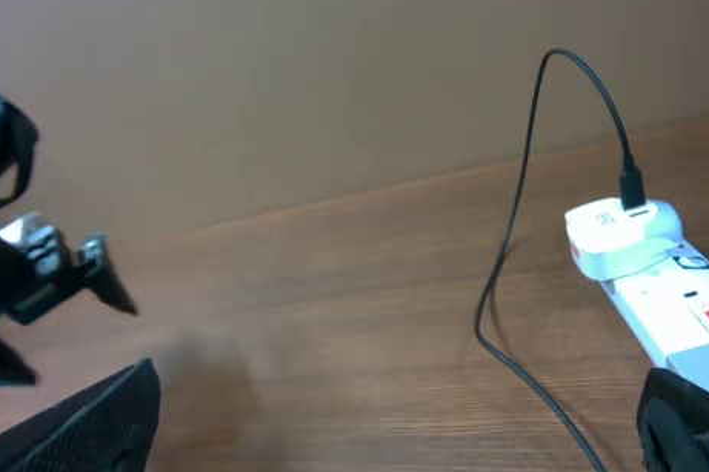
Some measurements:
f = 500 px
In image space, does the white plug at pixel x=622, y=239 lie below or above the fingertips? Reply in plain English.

In the picture, the white plug at pixel x=622, y=239 is above the fingertips.

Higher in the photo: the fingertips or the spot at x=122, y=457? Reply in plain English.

The fingertips are higher in the photo.

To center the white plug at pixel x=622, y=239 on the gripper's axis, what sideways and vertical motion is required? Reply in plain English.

To center the white plug at pixel x=622, y=239 on the tool axis, the gripper moves 0.140 m right and 0.079 m down.

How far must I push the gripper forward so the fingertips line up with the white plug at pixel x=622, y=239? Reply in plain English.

The white plug at pixel x=622, y=239: 0.209 m.

